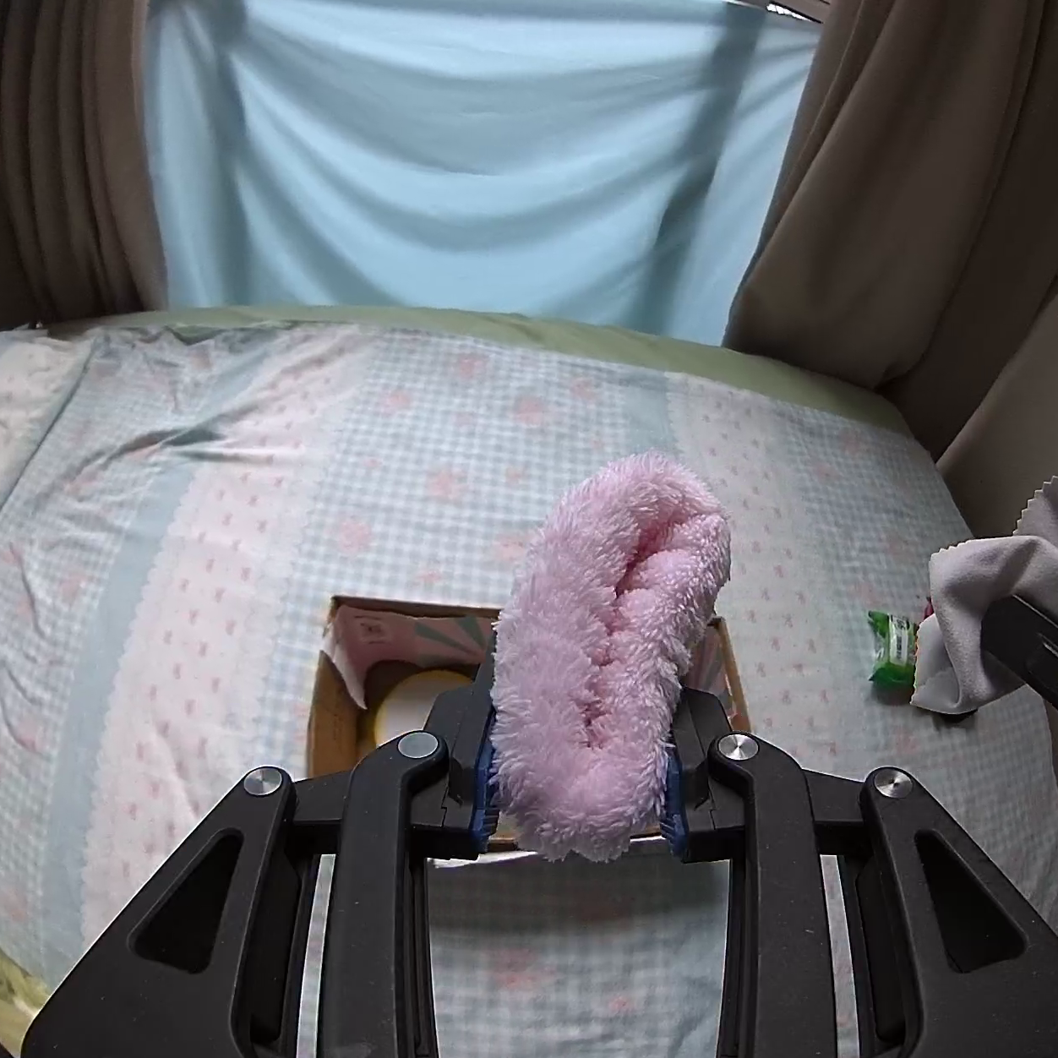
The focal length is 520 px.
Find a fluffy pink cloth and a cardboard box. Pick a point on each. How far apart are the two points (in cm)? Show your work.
Fluffy pink cloth: pixel (623, 574), depth ≈ 9.3 cm
Cardboard box: pixel (407, 635), depth ≈ 39.2 cm
Offset in the image plane ≈ 16.8 cm
Depth offset = 39.2 − 9.3 = 29.9 cm
Straight-line distance = √(offset in the image plane² + depth offset²) = √(16.8² + 29.9²) = 34.3 cm
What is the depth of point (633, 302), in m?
1.026
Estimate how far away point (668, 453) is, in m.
0.664
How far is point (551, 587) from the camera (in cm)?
8.6
